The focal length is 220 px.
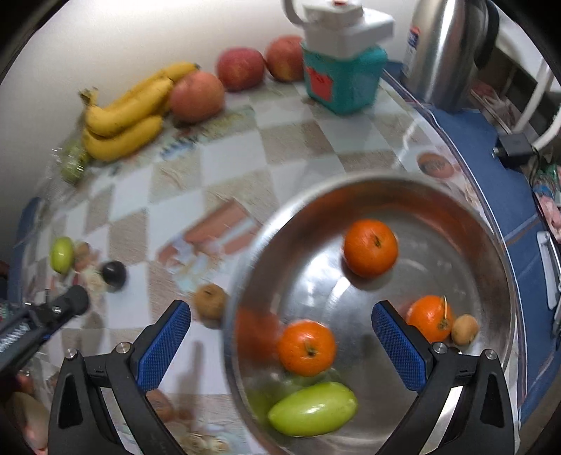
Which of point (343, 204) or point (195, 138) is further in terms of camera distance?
point (195, 138)

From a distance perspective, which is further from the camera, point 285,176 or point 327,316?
point 285,176

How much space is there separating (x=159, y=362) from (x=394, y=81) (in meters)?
0.438

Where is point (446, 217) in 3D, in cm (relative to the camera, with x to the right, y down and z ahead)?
(14.1, -2.0, 14.1)

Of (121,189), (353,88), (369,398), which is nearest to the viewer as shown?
(369,398)

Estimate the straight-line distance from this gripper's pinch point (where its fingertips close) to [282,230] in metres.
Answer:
0.045

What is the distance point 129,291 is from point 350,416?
21.7 centimetres

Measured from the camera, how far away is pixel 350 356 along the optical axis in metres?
0.137

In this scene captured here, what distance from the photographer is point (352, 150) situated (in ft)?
0.645

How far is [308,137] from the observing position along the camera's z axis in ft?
0.680

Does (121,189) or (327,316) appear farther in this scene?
(121,189)

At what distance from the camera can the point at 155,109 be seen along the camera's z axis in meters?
0.219

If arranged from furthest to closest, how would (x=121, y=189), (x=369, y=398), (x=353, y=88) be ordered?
(x=121, y=189)
(x=353, y=88)
(x=369, y=398)

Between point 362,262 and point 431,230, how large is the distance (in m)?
0.081

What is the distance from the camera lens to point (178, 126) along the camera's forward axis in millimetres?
245

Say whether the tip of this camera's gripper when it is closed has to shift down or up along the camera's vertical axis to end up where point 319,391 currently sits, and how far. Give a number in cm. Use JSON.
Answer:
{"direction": "down", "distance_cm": 5.7}

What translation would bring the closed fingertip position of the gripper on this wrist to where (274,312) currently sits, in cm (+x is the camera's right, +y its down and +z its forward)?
(-0.5, 1.5, 2.1)

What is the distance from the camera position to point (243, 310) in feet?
0.426

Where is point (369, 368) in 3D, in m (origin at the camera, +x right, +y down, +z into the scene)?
(0.068, 0.096, 0.131)

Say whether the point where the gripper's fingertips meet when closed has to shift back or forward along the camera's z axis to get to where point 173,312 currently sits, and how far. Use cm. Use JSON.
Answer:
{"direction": "back", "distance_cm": 3.7}

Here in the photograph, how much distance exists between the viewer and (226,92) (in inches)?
10.30

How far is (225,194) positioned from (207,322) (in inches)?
4.51

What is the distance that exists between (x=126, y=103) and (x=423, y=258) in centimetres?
39.0

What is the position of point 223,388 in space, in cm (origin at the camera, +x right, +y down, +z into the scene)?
(-4.4, 11.6, 13.6)

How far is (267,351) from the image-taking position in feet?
0.446

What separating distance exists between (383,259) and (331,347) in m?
0.066

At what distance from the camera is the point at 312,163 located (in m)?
0.194
